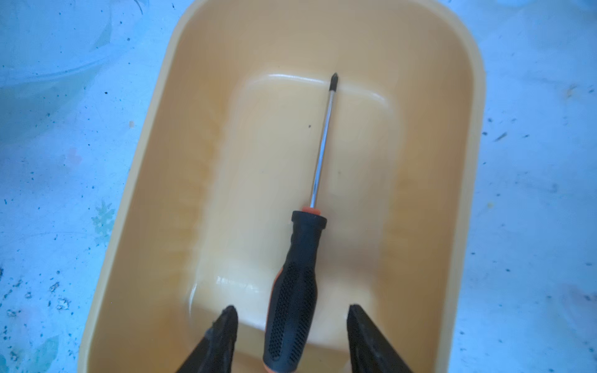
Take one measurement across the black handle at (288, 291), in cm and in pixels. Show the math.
Real size ≈ 2.9 cm
Opposite edges: (272, 288), (317, 297)
Size in the image = √((317 − 272)² + (297 − 288)²) = 46 px
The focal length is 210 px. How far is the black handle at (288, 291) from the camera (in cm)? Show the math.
Distance from the camera = focal length × real size / size in the image = 210 × 2.9 / 46 = 13.2 cm
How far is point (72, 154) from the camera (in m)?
0.189
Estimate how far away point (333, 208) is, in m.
0.161
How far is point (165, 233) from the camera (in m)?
0.136
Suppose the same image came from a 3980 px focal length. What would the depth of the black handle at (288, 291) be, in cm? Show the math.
Distance from the camera = focal length × real size / size in the image = 3980 × 2.9 / 46 = 250.9 cm
